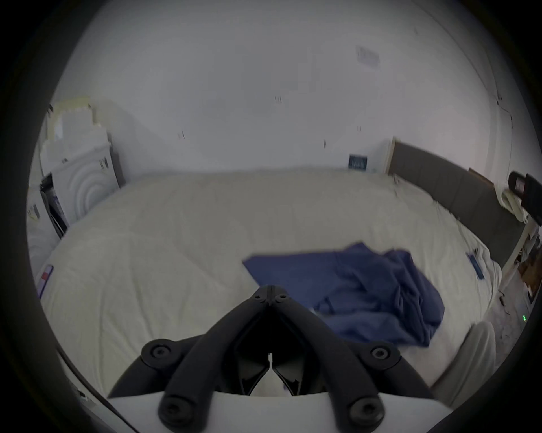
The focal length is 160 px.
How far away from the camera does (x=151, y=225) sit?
17.09 inches

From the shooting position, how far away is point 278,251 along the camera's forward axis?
379 mm

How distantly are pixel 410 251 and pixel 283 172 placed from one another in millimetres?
759

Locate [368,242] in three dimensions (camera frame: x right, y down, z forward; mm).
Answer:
(283, 73, 411)

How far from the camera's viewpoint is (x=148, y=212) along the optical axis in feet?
1.63

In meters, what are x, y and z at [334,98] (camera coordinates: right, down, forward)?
(0.424, -0.799, 0.833)

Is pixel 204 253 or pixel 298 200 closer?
pixel 204 253

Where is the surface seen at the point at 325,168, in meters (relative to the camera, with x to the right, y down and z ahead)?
(0.377, -0.339, 1.042)

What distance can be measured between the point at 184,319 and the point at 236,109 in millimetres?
1055

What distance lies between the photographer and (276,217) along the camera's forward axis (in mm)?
503

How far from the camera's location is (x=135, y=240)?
36.6cm

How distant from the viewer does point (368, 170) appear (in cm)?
113.6

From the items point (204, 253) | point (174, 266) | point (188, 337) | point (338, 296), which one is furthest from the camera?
point (204, 253)

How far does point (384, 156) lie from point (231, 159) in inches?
48.74

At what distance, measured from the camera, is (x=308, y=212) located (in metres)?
0.53

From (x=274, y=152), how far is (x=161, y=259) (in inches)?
36.25

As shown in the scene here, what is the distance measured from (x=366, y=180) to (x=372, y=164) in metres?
0.41

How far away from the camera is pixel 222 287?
29.1 cm

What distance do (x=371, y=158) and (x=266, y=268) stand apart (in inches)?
49.54

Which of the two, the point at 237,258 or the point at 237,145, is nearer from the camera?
the point at 237,258

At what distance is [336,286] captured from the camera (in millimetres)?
297

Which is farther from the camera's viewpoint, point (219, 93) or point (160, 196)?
point (219, 93)

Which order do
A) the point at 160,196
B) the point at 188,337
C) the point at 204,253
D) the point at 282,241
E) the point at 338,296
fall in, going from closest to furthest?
1. the point at 188,337
2. the point at 338,296
3. the point at 204,253
4. the point at 282,241
5. the point at 160,196
